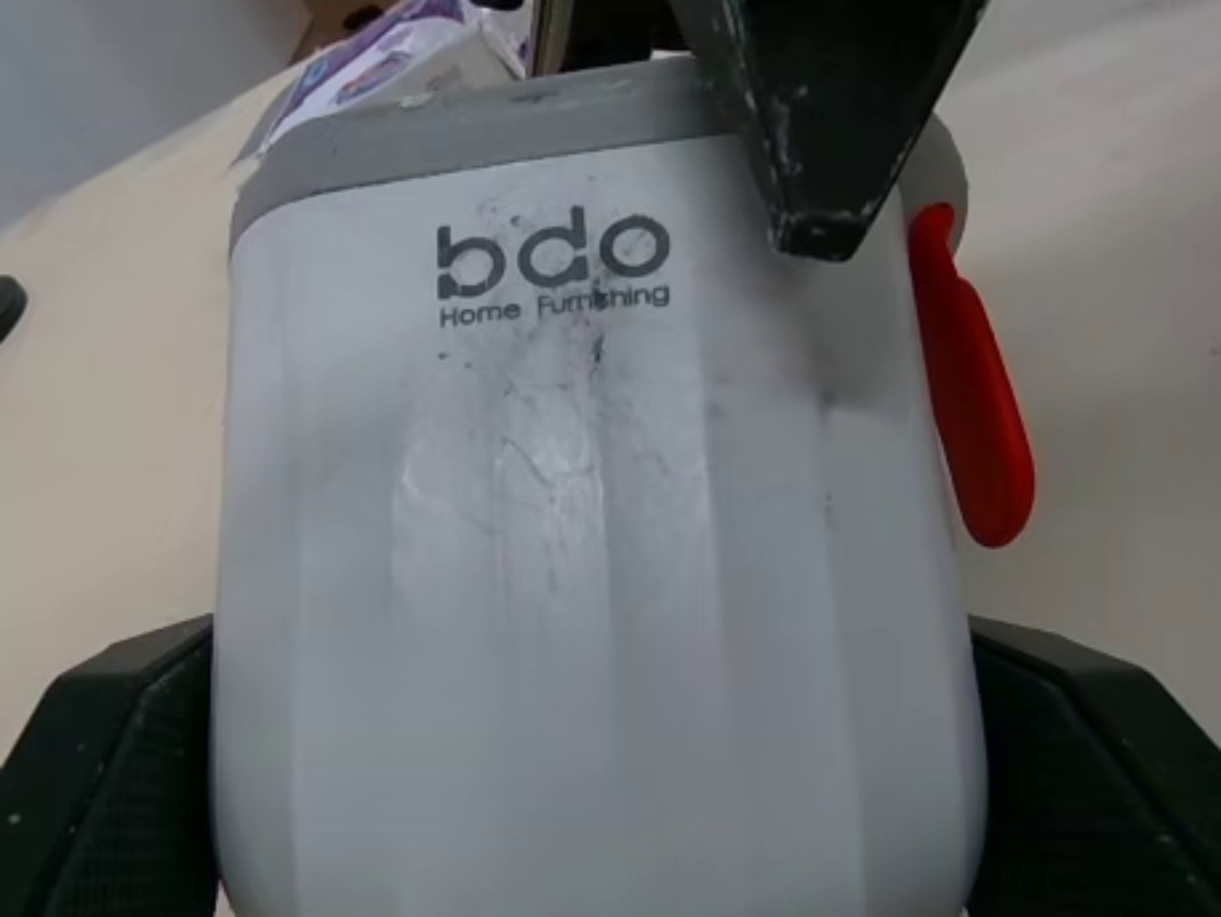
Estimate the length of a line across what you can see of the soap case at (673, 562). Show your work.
Real size ≈ 5.7 cm
Edges: (218, 614), (949, 532)
Size in the image = sqrt((949 - 218)^2 + (614 - 532)^2) = 736 px
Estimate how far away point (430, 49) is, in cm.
35.8
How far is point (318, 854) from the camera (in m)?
0.075
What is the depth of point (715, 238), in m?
0.081
